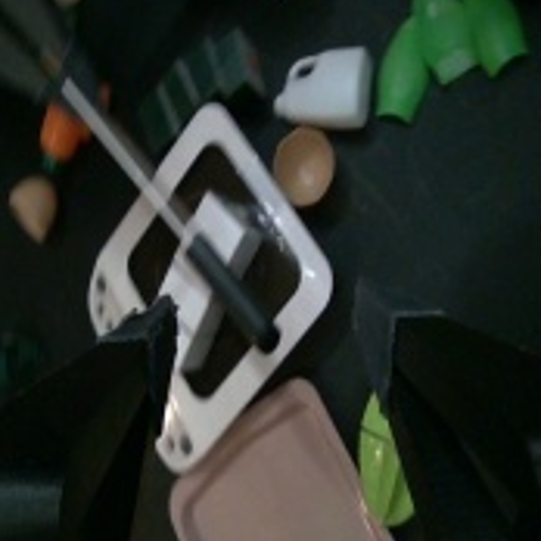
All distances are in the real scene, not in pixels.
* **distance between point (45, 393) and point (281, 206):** 277 millimeters
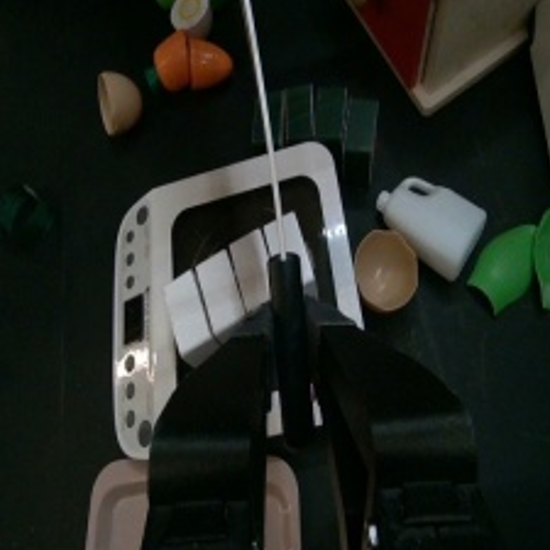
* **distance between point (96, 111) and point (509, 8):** 365 millimeters
